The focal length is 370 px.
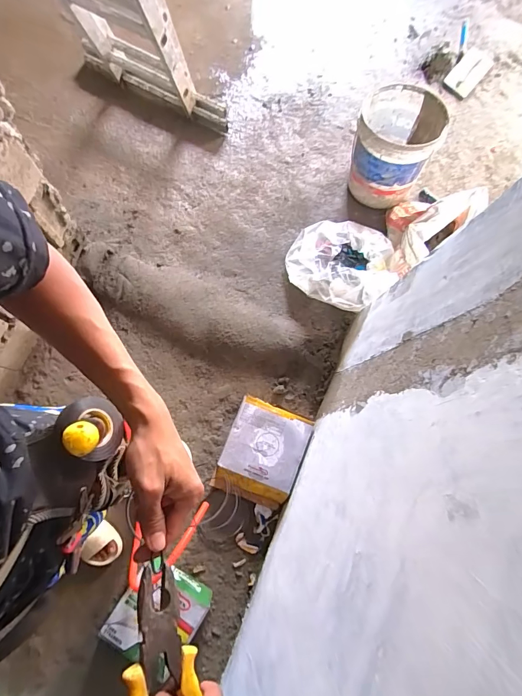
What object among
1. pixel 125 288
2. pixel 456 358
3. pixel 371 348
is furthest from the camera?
pixel 125 288

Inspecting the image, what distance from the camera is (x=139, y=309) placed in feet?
4.391

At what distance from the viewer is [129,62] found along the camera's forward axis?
1.432 meters

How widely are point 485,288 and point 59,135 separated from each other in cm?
172.0

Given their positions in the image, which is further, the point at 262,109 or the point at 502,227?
the point at 262,109

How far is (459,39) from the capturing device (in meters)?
1.545

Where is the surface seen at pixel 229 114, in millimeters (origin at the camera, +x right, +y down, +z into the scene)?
(-129, -971, 1557)

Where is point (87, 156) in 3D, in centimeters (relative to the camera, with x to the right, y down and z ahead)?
(-70.2, -77.4, 151.6)

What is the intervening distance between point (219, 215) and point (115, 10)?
67.7cm

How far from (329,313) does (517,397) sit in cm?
100.3

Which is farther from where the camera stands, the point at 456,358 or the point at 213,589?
the point at 213,589

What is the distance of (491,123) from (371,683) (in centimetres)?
195.8

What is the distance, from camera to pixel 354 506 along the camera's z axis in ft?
2.438

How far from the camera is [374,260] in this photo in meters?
1.272

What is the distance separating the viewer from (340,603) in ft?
2.104

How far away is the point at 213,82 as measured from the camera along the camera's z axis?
62.99 inches

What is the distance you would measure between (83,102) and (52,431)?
166.3cm

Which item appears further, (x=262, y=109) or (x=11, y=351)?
(x=262, y=109)

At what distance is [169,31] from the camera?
3.759 ft

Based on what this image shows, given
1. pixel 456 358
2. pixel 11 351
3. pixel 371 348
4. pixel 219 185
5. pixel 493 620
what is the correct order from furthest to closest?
pixel 219 185
pixel 11 351
pixel 371 348
pixel 456 358
pixel 493 620

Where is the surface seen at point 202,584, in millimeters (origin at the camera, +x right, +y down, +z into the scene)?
(-185, 752, 1191)

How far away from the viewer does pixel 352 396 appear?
40.98 inches

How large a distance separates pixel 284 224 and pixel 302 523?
3.536 feet
